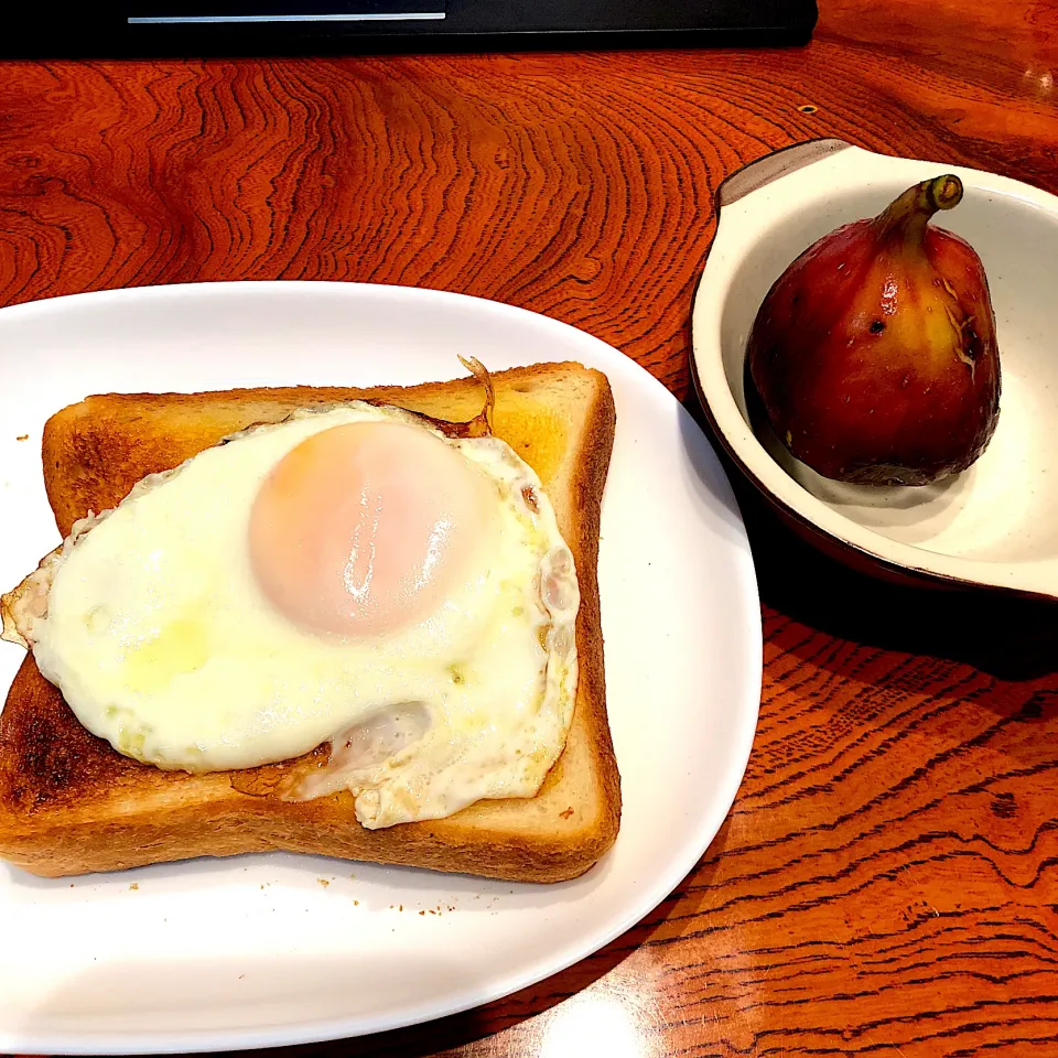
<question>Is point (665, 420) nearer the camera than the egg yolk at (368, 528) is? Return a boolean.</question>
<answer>False</answer>
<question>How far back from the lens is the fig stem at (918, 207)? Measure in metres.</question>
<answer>Approximately 0.208 metres.</answer>
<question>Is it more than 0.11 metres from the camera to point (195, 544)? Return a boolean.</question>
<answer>True</answer>
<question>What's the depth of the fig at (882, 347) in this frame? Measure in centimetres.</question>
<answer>Roughly 21.9 centimetres.</answer>
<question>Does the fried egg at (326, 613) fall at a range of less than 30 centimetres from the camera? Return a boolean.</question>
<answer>True</answer>
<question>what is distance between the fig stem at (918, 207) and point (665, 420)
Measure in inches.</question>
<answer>That's roughly 2.9 inches.</answer>
